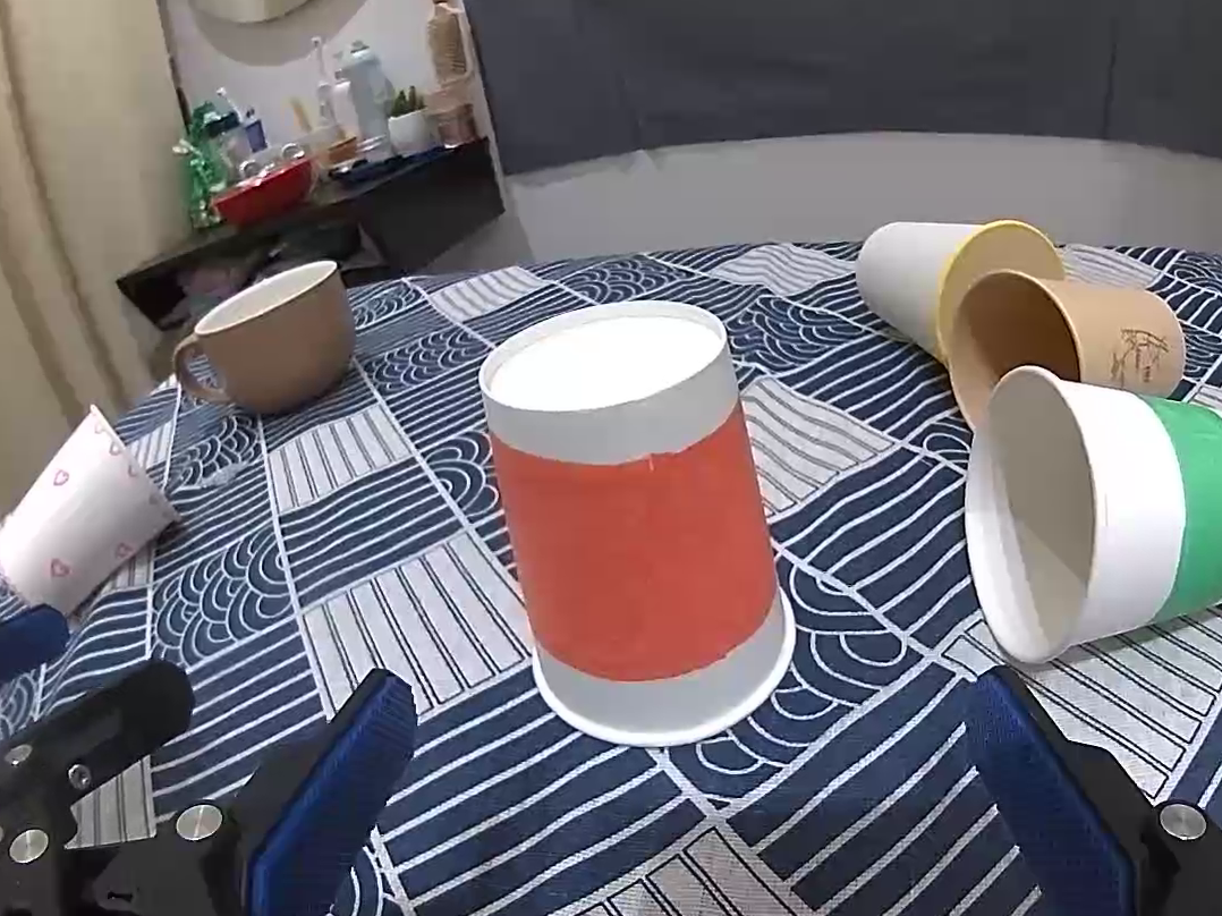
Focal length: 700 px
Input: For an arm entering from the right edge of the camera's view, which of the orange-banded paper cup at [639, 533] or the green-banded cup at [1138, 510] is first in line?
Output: The green-banded cup.
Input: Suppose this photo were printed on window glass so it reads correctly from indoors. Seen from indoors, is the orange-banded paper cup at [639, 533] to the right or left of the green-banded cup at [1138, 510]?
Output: Left.
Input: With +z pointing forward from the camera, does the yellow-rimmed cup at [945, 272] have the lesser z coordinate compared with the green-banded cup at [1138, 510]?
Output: No.
